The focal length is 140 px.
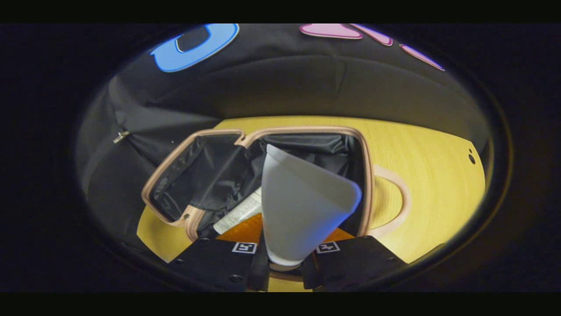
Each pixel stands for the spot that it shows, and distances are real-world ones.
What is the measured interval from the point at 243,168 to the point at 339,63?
0.317m

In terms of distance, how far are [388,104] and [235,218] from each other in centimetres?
43.9

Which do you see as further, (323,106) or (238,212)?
(323,106)

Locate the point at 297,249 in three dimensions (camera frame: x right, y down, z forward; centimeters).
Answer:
(0.9, 5.7, 6.4)

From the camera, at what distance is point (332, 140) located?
241 mm

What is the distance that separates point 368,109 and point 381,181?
0.729ft

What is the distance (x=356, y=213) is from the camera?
0.136 m

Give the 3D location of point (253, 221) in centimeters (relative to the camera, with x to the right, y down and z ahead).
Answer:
(-2.4, 6.0, 11.0)

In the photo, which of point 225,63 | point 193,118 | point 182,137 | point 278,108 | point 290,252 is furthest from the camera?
point 182,137

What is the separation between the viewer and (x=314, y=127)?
0.816 ft

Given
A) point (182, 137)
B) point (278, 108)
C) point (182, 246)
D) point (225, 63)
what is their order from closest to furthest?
point (182, 246) → point (225, 63) → point (278, 108) → point (182, 137)

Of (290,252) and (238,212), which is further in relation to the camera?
(238,212)

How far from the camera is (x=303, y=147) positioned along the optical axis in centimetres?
26.9

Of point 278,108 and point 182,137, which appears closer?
point 278,108

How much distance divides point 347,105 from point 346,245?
1.168 ft

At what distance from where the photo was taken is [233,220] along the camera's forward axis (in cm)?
18.9

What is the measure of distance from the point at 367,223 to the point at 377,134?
0.863ft

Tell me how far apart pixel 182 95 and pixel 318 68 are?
42.3cm

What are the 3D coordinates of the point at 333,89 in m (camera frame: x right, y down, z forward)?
(0.124, -0.192, 0.269)

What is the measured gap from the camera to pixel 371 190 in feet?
0.444

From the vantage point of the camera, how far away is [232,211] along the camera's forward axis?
7.90 inches

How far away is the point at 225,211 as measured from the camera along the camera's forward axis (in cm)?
21.9

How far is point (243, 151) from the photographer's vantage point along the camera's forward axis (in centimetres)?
26.6
